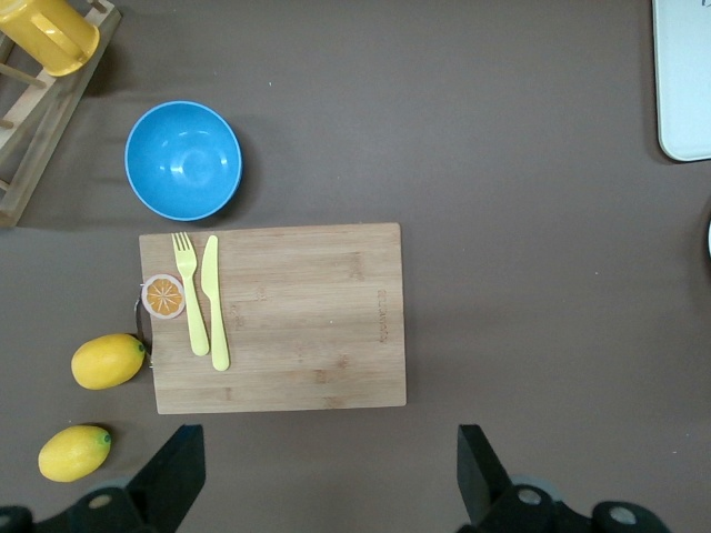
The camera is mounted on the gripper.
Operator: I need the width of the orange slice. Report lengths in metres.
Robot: around 0.055m
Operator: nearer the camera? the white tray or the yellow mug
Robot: the yellow mug
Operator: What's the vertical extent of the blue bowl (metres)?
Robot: around 0.049m
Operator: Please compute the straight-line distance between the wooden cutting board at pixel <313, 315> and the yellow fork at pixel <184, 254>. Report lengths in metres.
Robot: around 0.179m
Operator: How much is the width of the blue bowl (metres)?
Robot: around 0.131m
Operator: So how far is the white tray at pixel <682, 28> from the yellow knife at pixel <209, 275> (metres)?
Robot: around 0.652m
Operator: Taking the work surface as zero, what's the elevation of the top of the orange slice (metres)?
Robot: around 0.018m
